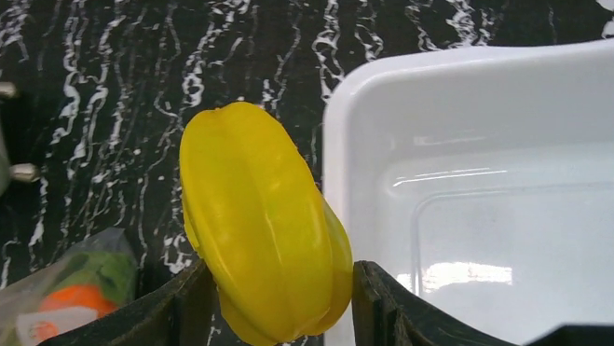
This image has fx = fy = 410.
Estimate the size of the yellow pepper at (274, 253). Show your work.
Physical size ≈ 8.7 cm
Edge pixels: (210, 110), (310, 334)
Apparent size = √((310 − 210)² + (334 − 110)²) = 245 px
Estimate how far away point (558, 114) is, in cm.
30.2
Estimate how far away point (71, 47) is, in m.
0.52
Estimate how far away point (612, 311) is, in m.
0.33
